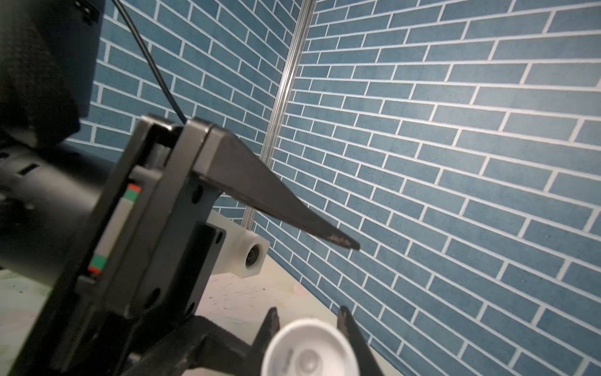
Please compare pixel (537, 274) and pixel (197, 276) and say which is nearer to the camera.
pixel (197, 276)
Is pixel (466, 186) less than 30 inches away from where the picture was taken? (yes/no)
Yes
From the camera, how far is pixel (511, 212)? [inches] Roughly is fine.
15
Checking: how far is pixel (383, 207) from my camera right now? [inches] Roughly is fine.
21
how far is pixel (383, 207) from pixel (511, 212) in real life
[inches] Roughly is fine.
9
Along the viewing direction, how far away is pixel (240, 311)? [inches] Roughly is fine.
18
